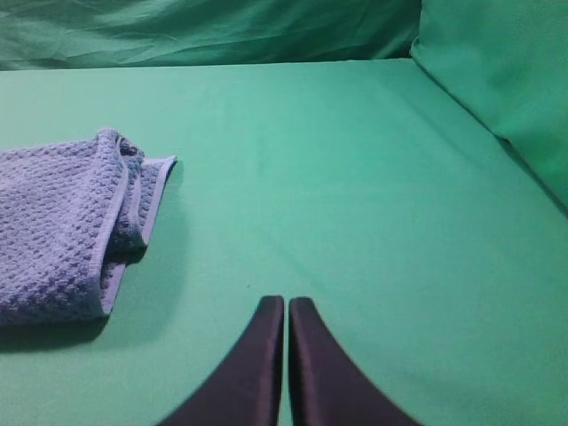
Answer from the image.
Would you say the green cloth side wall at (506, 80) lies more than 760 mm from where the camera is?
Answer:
No
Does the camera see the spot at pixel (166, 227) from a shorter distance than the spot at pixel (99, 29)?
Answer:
Yes
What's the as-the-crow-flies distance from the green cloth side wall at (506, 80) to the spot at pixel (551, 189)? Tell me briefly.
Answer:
Roughly 130 mm.
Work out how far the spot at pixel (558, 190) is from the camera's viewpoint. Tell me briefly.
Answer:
Looks like 361 mm.
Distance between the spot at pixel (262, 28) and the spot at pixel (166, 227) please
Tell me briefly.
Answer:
Roughly 418 mm.
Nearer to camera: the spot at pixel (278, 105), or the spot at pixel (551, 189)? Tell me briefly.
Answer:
The spot at pixel (551, 189) is in front.
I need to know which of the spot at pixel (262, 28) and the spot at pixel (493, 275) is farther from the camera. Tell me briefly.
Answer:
The spot at pixel (262, 28) is deeper.
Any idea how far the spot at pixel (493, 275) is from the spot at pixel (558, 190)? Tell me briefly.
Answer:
Best guess: 116 mm.
